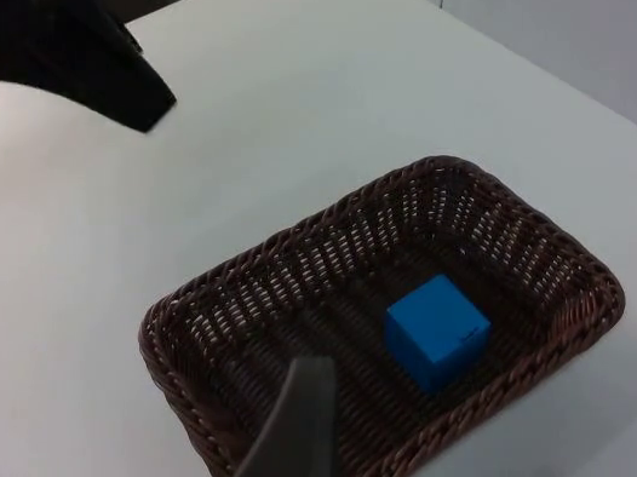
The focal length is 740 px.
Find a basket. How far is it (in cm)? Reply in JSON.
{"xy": [311, 292], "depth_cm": 57.5}
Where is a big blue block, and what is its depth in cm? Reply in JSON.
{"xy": [437, 334], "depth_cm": 48.7}
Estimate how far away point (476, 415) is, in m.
0.444
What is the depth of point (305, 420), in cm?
9.3
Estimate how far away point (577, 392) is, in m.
0.528
